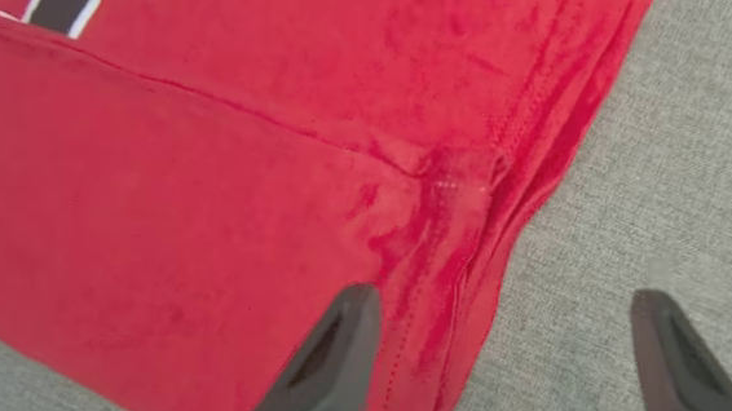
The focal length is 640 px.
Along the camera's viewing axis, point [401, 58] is 7.5 in out.
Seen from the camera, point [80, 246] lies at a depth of 7.7 in.
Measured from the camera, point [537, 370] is 6.5 in away.
